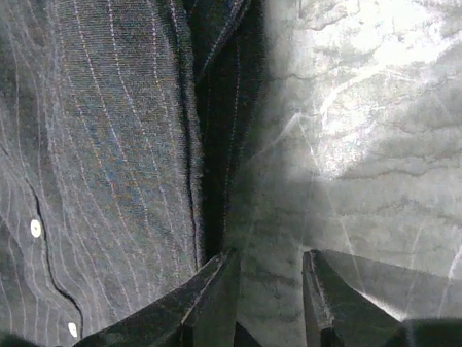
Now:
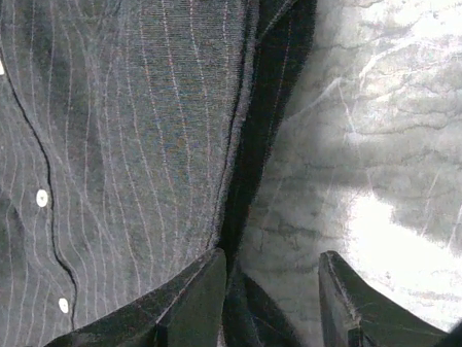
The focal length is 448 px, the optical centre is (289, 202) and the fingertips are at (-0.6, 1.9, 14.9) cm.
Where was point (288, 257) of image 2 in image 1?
[271, 304]
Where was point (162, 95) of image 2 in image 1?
[104, 147]
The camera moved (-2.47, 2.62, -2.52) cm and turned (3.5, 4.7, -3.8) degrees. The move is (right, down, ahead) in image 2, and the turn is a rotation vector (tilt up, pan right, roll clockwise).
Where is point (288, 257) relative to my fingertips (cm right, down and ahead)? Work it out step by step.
Same point in image 1: (271, 304)
Lens distortion: small
Corrected for the turn = (271, 304) rotated by (-3.5, -4.7, 3.8) degrees = (226, 331)
Disparity in y = 331 - 257 = 74 px
Pixels from centre = 331 - 202 = 129 px
Depth = (focal length × move down - pixels from centre × move ahead) / disparity = (448 × 2.62 - 129 × (-2.52)) / 74 = (1173.76 - (-325.08)) / 74 = 1498.84 / 74 = 20.3 cm
Right of the camera = (x - centre x) × depth / focal length = (288 - 289) × 20.3 / 448 = 0.0 cm
Down from the camera = (y - centre y) × depth / focal length = (257 - 202) × 20.3 / 448 = 2.5 cm
From the fingertips = (right, down, depth) - fingertips = (0.0, 2.5, 20.3) - (-0.6, 1.9, 14.9) = (0.6, 0.6, 5.4) cm
If I closed now, would that point be between the fingertips? no
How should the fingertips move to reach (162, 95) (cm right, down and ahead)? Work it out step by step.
Same point in image 1: (104, 147)
Lens distortion: small
Corrected for the turn = (104, 147) rotated by (-3.5, -4.7, 3.8) degrees = (64, 159)
Disparity in x = 64 - 162 = -98 px
Pixels from centre = 64 - 289 = -225 px
Depth = (focal length × move right - pixels from centre × move ahead) / disparity = (448 × (-2.47) - (-225) × (-2.52)) / (-98) = (-1106.56 - 567) / (-98) = -1673.56 / (-98) = 17.1 cm
Right of the camera = (x - centre x) × depth / focal length = (162 - 289) × 17.1 / 448 = -4.8 cm
Down from the camera = (y - centre y) × depth / focal length = (95 - 202) × 17.1 / 448 = -4.1 cm
From the fingertips = (right, down, depth) - fingertips = (-4.8, -4.1, 17.1) - (-0.6, 1.9, 14.9) = (-4.2, -6.0, 2.2) cm
If I closed now, would that point be between the fingertips? no
